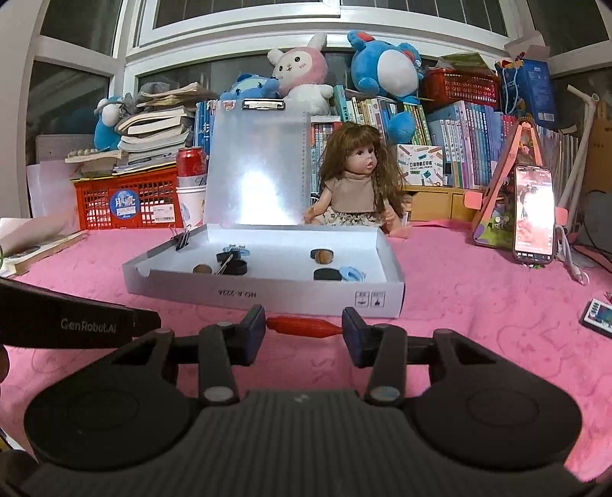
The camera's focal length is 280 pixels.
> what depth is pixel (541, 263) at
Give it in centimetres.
~33.6 centimetres
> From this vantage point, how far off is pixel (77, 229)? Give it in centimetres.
~63.5 centimetres
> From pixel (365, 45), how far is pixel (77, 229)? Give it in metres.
~0.941 metres
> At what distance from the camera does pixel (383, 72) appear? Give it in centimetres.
~59.2 centimetres
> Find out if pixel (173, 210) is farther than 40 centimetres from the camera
yes
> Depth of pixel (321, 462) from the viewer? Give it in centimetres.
~3.7 centimetres
